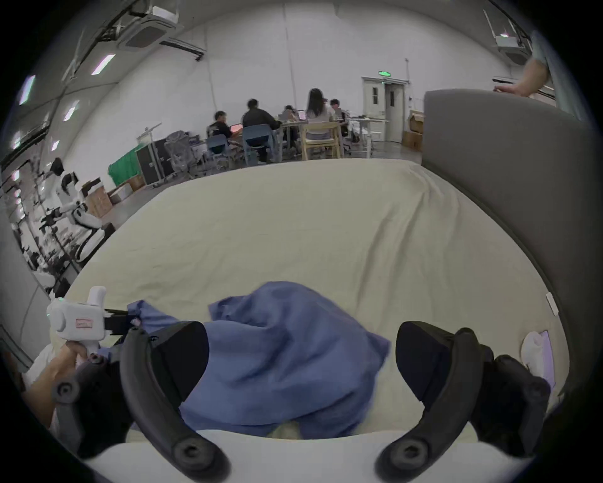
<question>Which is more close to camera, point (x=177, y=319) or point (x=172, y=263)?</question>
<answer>point (x=177, y=319)</answer>
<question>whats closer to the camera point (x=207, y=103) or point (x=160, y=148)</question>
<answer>point (x=160, y=148)</answer>
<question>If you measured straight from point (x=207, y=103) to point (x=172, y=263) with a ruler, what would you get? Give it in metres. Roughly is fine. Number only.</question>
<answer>6.50</answer>
